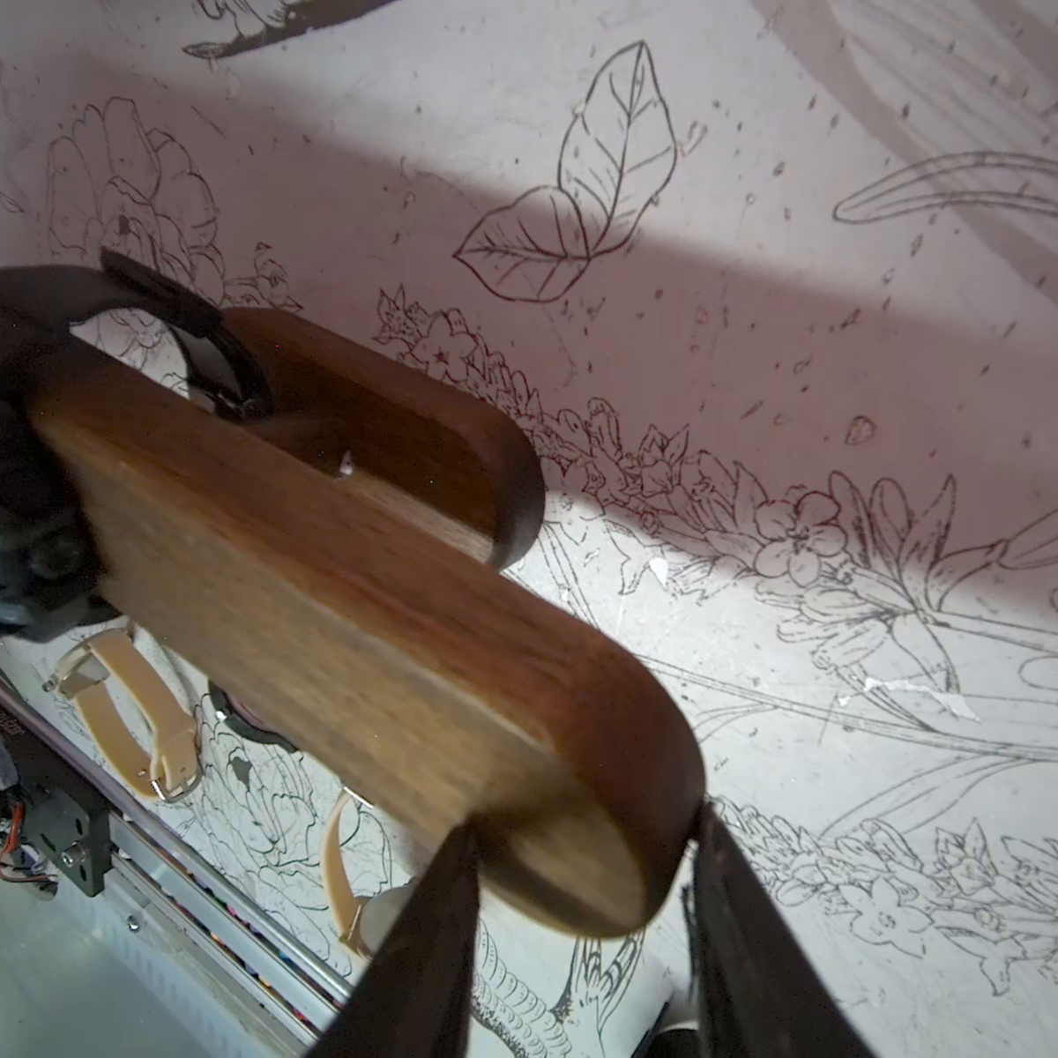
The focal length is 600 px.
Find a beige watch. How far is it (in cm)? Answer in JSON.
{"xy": [161, 773], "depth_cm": 27.3}
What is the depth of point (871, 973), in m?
0.160
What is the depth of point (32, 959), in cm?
45.1
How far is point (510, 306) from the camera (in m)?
0.161
